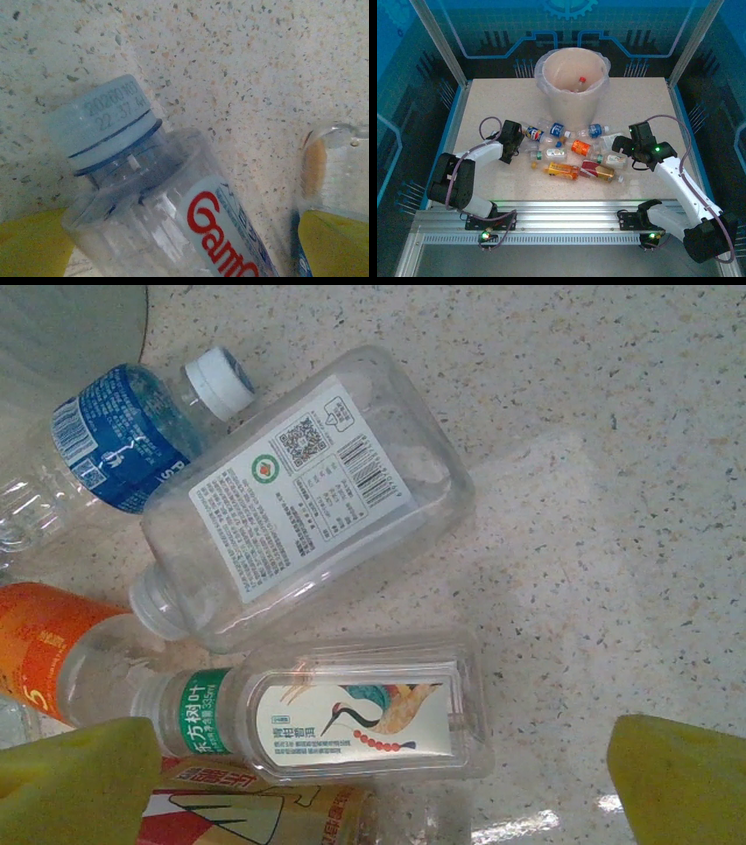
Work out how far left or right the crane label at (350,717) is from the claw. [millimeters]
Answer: Left 11 mm
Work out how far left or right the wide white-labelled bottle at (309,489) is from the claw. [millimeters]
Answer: Left 29 mm
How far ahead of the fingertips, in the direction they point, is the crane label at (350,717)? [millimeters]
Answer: 62 mm
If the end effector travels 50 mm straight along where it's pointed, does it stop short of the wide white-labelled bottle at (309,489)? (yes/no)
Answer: Yes
